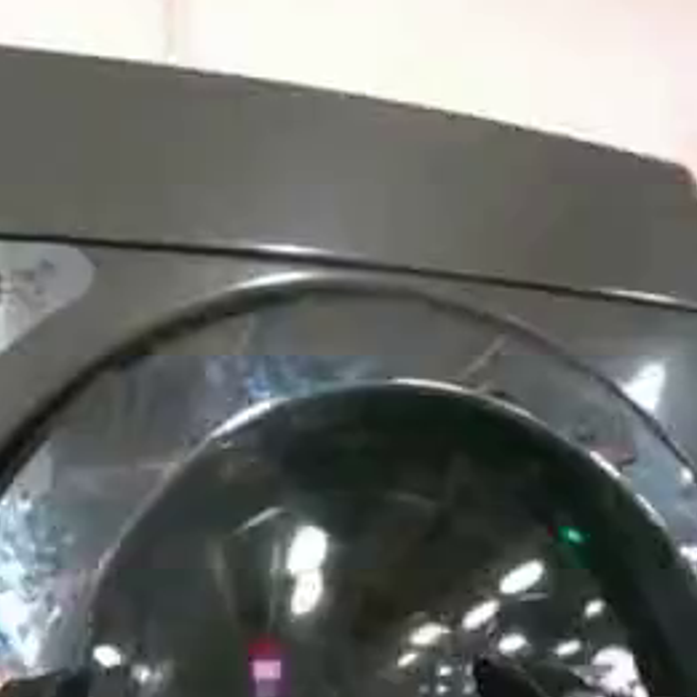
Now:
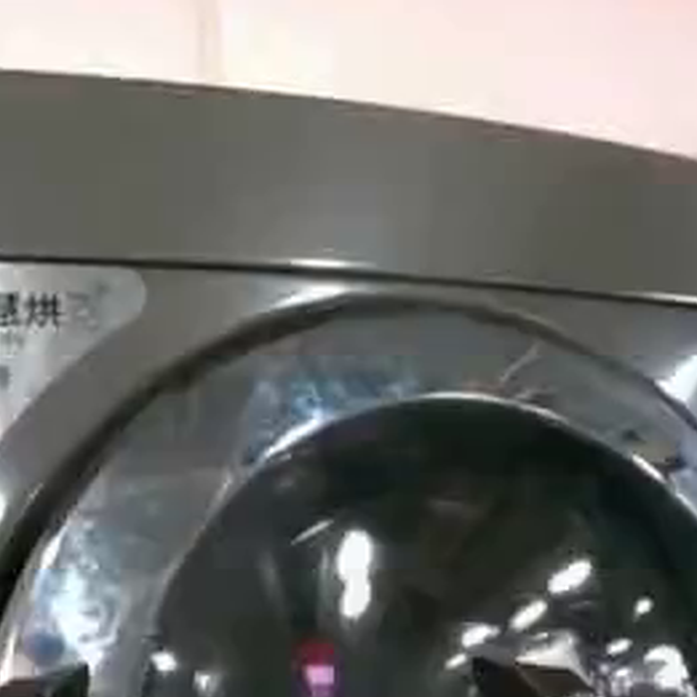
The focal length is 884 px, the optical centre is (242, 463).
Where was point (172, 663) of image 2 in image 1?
[114, 656]
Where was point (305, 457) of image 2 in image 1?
[254, 443]
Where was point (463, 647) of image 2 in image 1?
[414, 646]
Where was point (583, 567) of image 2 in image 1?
[536, 567]
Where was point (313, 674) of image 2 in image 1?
[260, 670]
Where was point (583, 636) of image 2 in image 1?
[532, 638]
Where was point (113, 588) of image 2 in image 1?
[51, 574]
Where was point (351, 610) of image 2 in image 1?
[301, 604]
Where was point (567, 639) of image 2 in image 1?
[516, 640]
